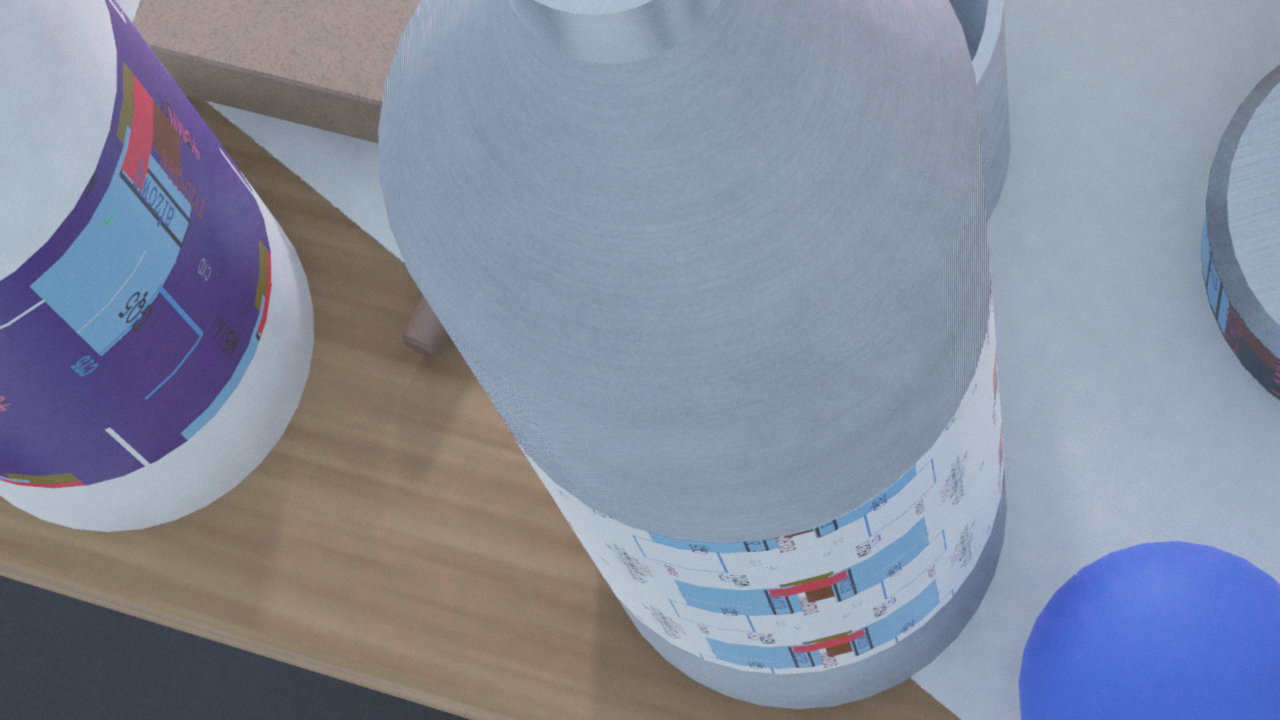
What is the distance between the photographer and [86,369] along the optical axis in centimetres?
60.3

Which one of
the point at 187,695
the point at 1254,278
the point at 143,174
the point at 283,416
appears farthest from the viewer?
the point at 187,695

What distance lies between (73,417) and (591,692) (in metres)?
0.13

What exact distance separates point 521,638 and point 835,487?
19.3 centimetres

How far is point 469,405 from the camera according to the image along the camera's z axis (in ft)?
2.29

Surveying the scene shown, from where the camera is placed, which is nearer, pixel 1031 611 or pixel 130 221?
pixel 130 221

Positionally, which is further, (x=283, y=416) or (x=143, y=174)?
(x=283, y=416)

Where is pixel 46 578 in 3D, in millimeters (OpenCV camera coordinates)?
(-133, 49, 705)

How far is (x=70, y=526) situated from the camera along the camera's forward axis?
2.296 feet

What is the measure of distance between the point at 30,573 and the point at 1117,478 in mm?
241

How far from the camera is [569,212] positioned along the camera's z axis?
1.381 feet

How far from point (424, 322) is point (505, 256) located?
25.9 centimetres

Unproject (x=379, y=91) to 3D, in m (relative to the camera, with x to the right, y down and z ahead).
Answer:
(-0.057, -0.058, 0.687)

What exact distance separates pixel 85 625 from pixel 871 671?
2.900 feet

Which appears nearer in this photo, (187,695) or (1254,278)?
(1254,278)

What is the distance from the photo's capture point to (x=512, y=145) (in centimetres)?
42.0

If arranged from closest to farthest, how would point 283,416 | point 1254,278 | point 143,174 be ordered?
point 143,174 < point 1254,278 < point 283,416

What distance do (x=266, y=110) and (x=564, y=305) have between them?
29.6cm

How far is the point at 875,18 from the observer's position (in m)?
0.43

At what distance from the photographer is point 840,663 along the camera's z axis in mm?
626

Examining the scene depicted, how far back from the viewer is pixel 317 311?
70.9 cm

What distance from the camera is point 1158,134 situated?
69.3 cm

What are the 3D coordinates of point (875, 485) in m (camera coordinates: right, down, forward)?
(0.038, 0.020, 0.513)
